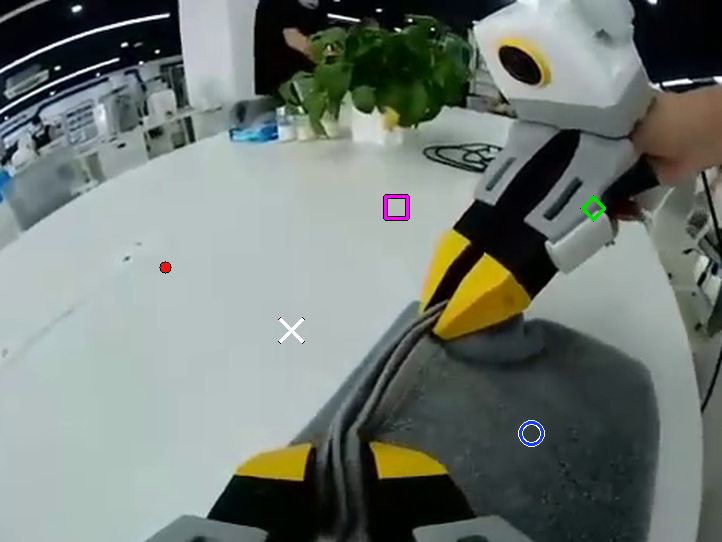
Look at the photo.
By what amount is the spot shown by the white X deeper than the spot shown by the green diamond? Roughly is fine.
In this image, the spot shown by the white X is behind the spot shown by the green diamond by roughly 112 millimetres.
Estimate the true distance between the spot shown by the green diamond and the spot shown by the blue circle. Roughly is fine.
The spot shown by the green diamond and the spot shown by the blue circle sit about 108 millimetres from each other.
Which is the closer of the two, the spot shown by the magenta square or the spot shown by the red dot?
Of the spot shown by the magenta square and the spot shown by the red dot, the shallower in depth is the spot shown by the red dot.
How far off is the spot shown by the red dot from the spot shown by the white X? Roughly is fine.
The vector from the spot shown by the white X to the spot shown by the red dot has a length of 174 millimetres.
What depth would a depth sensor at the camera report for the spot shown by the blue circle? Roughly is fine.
The range from the camera to the spot shown by the blue circle is 123 millimetres.
